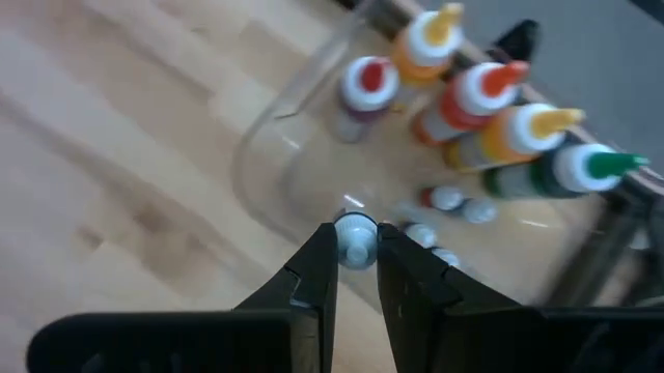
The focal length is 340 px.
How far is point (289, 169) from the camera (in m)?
0.278
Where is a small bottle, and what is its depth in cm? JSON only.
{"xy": [577, 170], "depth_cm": 18.8}
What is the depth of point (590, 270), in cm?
26.4
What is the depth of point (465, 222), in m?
0.281
